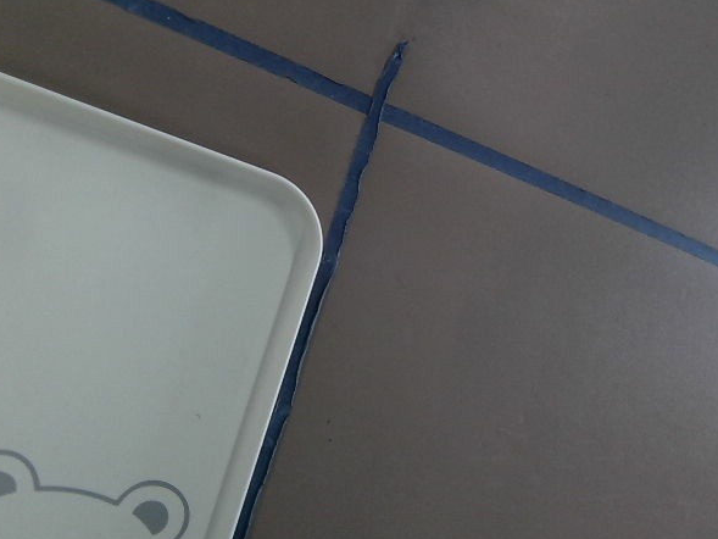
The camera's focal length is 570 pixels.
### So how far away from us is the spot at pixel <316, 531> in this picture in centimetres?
29.5 centimetres

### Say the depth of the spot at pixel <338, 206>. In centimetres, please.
29.4 centimetres

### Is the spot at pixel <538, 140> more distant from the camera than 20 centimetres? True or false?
true

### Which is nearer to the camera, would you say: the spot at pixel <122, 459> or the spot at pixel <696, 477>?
the spot at pixel <122, 459>

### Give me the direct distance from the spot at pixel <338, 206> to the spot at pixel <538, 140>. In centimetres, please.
12.7 centimetres

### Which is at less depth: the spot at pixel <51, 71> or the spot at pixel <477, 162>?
the spot at pixel <51, 71>

